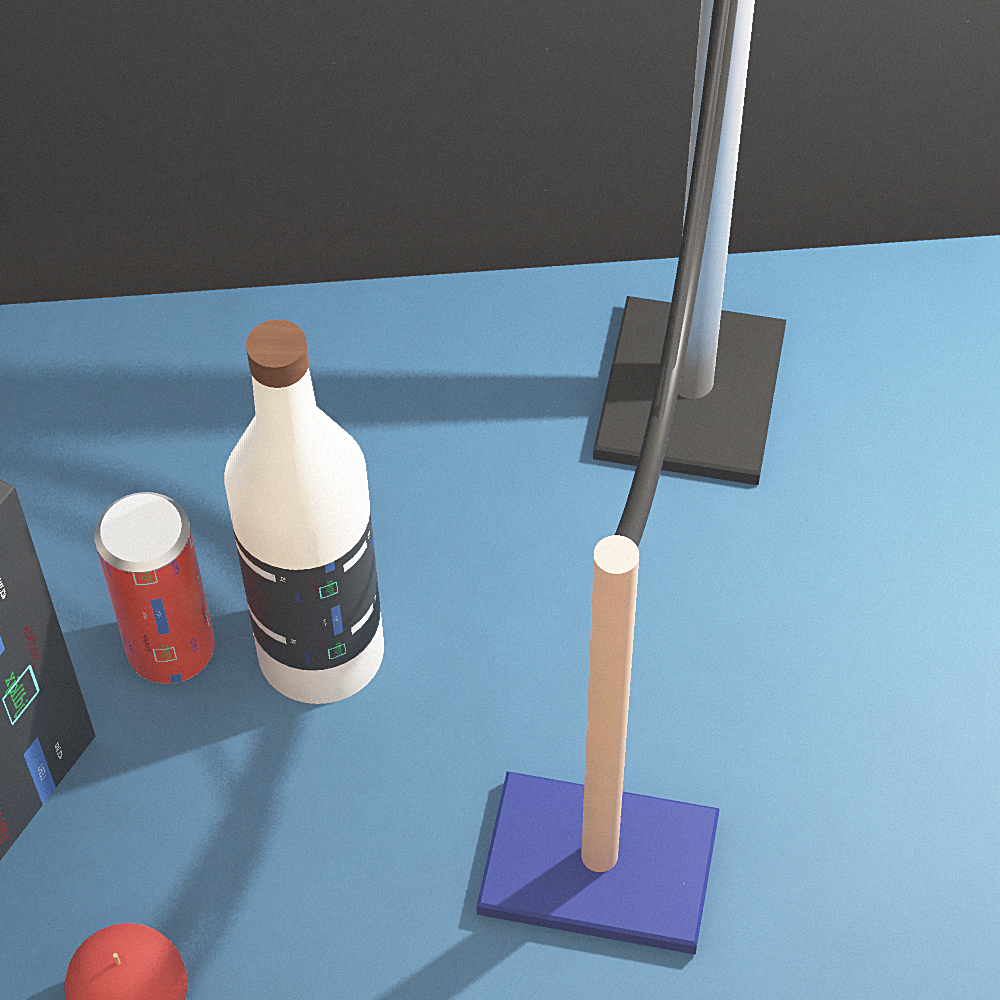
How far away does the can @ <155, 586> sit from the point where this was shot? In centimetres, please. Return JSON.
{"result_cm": 132}

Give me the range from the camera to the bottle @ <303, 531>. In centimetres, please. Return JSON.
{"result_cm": 125}

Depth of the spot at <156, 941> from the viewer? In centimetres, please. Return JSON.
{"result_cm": 127}

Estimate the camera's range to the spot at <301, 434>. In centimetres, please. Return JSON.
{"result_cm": 122}

